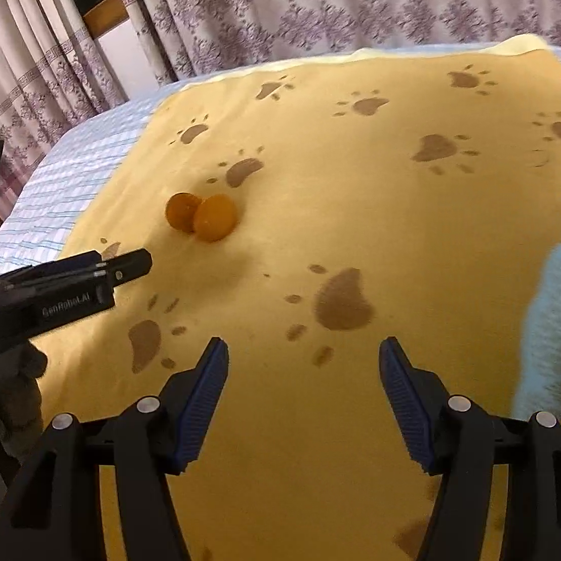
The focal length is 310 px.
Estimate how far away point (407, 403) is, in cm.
8.2
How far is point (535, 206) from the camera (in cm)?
18.1
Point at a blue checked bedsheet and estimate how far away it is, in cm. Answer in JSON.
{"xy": [83, 161], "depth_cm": 49.2}
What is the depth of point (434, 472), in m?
0.061
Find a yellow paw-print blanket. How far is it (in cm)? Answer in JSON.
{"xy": [404, 195], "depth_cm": 22.5}
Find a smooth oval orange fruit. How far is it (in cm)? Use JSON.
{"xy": [215, 217], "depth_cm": 24.5}
